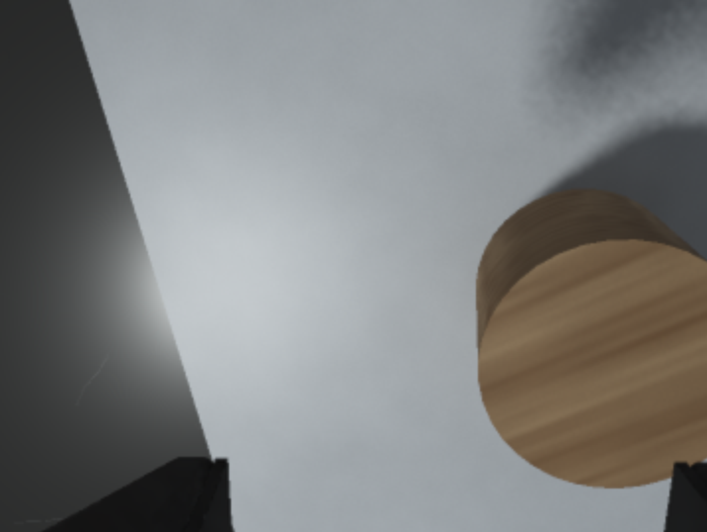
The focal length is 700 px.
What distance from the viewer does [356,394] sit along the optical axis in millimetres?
235

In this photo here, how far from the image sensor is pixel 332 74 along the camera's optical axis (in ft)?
0.677

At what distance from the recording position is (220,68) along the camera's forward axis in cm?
21.1

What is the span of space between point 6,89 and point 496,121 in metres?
0.153

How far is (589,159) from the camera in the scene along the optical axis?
20.2 cm

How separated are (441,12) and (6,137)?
14.3 centimetres

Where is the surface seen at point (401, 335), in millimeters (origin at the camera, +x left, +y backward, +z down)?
(-16, -227, 23)

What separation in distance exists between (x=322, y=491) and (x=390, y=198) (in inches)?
4.32

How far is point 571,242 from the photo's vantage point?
0.155m

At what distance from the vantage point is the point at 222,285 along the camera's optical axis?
0.232 meters

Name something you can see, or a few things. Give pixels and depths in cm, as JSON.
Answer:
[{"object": "cylinder", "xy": [609, 343], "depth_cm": 15.5}]

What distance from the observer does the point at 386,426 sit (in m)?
0.237

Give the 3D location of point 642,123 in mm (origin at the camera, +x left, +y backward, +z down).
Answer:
(-82, -197, -40)

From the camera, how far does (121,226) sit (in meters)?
0.231

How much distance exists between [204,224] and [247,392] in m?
0.060
